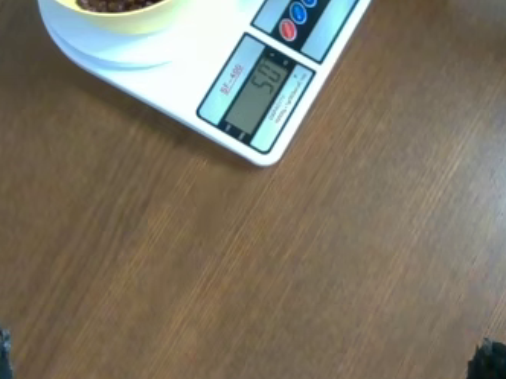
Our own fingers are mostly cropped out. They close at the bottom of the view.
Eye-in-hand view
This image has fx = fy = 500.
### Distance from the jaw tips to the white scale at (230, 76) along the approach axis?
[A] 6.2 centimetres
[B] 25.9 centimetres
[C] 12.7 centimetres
[B]

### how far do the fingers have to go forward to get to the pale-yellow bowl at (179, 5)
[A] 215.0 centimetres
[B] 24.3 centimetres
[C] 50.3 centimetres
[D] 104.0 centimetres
[B]

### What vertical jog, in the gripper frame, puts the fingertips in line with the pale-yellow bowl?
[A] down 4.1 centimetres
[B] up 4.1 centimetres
[B]

